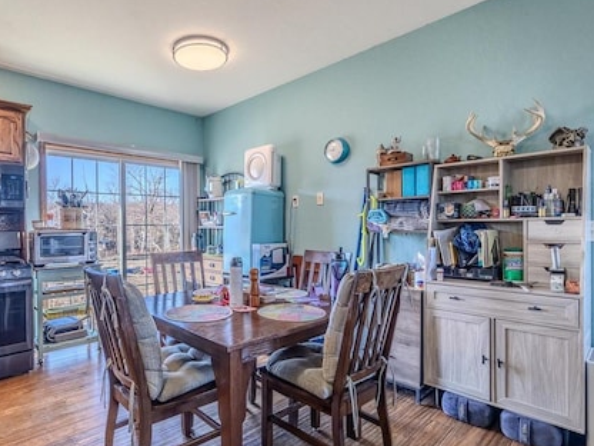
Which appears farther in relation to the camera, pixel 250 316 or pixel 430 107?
pixel 430 107

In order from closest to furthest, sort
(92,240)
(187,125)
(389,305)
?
(389,305)
(92,240)
(187,125)

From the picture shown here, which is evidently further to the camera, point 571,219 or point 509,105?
point 509,105

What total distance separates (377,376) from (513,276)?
1244 millimetres

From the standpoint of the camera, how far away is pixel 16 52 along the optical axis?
3.00 meters

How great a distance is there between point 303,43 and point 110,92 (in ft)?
7.54

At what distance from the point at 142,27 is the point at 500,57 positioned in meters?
2.67

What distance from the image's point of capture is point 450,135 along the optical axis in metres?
3.15

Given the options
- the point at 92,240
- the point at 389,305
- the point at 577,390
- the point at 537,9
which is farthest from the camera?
the point at 92,240

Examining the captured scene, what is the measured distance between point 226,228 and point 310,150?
4.14 ft

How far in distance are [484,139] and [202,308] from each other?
2206 mm

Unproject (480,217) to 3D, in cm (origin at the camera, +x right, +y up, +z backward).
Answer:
(121, 3, -278)

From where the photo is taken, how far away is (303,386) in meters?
1.82

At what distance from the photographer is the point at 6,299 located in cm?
275

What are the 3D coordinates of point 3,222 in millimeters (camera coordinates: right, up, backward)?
(-2833, 9, -3180)

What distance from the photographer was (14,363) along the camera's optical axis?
109 inches

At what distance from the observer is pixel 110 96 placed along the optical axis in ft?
13.5

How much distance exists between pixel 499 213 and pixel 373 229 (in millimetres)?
952

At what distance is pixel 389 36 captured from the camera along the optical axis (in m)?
3.36

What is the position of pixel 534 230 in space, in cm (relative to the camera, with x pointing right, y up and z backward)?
(144, -5, -260)

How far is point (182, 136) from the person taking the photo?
4907 mm

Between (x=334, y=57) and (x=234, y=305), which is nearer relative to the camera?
(x=234, y=305)

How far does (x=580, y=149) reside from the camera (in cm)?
244
